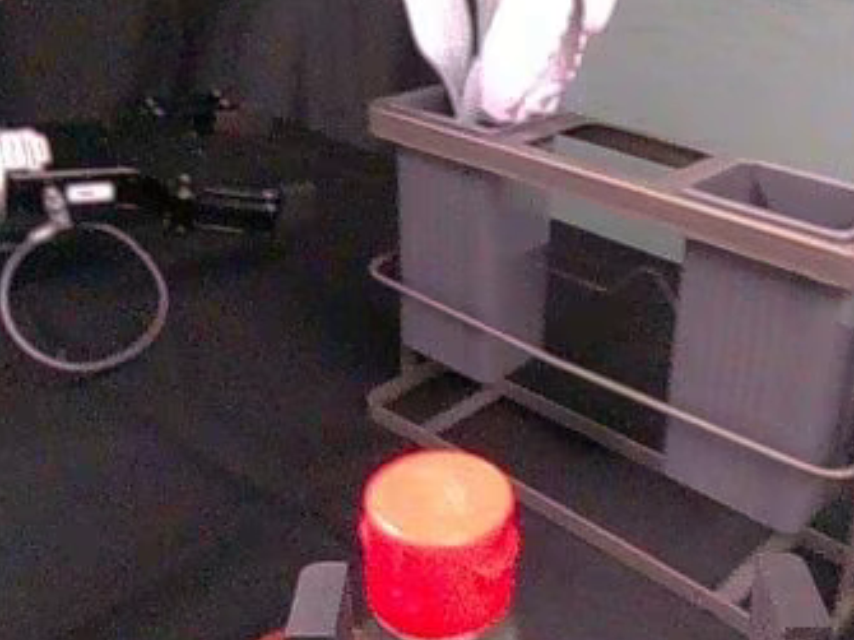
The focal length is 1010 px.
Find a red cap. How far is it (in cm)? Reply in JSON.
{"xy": [442, 513], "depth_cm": 19.4}
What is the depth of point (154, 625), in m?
0.38
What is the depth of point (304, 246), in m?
0.69
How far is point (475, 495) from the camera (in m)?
0.20
